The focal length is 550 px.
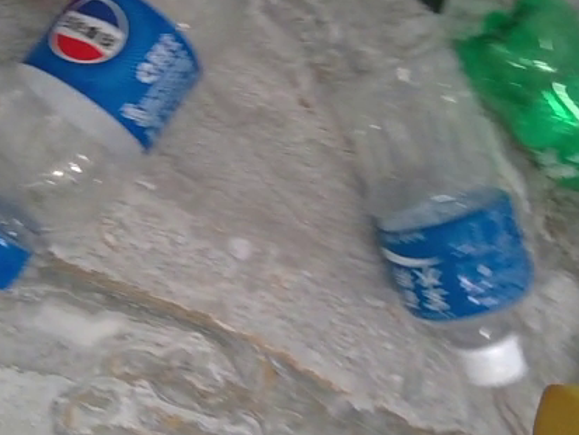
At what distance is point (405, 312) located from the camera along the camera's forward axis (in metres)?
0.306

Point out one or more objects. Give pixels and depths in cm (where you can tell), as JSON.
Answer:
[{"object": "clear bottle", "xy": [97, 86]}, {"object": "crumpled green bottle", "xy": [551, 107], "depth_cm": 30.2}]

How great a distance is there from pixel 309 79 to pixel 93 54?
0.130m

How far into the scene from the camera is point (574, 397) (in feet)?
0.285

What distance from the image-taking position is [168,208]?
250 mm

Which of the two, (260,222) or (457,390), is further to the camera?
(457,390)

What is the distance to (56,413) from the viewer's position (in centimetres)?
22.4

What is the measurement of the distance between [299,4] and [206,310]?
0.164 meters

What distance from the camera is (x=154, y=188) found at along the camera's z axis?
248 mm

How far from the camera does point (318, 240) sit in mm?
284

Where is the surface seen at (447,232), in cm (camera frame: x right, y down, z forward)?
(7.0, 0.6, 25.0)

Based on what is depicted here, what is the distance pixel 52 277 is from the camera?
0.226 m

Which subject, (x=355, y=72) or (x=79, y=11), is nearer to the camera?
(x=79, y=11)

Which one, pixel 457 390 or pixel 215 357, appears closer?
pixel 215 357

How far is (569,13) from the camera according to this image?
297 millimetres

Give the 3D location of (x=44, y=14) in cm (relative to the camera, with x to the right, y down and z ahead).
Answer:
(-10.7, -8.8, 23.0)

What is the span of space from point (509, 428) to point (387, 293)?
0.387ft

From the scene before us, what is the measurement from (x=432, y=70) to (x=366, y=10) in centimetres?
6.9
